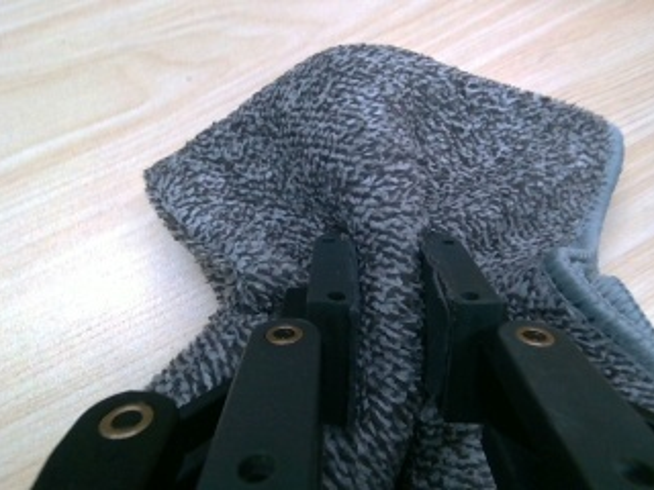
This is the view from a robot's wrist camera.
extra camera distance the surface at (493, 107) compared to the crumpled grey terry cloth located at (395, 174) (cm): 2.5
3D dist the crumpled grey terry cloth located at (395, 174) to the surface at (58, 282) (cm): 9.8
depth to the surface at (58, 282) (cm): 12.5
depth difference (the surface at (650, 174) farther than the surface at (205, 192)) (cm): 2.8
greater camera distance (the surface at (184, 72), the surface at (597, 327)): surface at (184, 72)
the surface at (142, 115) camera distance (cm): 15.1
